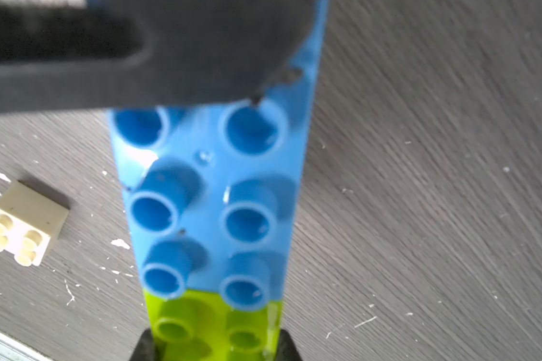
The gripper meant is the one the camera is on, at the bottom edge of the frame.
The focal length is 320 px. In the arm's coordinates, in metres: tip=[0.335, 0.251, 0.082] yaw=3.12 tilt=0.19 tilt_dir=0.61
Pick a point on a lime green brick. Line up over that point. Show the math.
Lime green brick: at (216, 351)
Spot straight below the gripper: (249, 348)
Error right in the image ≈ -0.008 m
Error up in the image ≈ 0.012 m
Image right, in the arm's axes = (cos(yaw), sin(yaw)) = (cos(3.12), sin(3.12)) = (-1.000, 0.022)
Image up, in the arm's axes = (-sin(yaw), cos(yaw)) = (-0.022, -1.000)
Move = error right × image right + error up × image up = -0.008 × (-1.000, 0.022) + 0.012 × (-0.022, -1.000) = (0.008, -0.012) m
New position = tip + move = (0.335, 0.251) + (0.008, -0.012) = (0.343, 0.239) m
Distance to move = √(0.008² + (-0.012)²) = 0.014 m
Lined up before moving (within 0.02 m)? 0.014 < 0.02, so yes
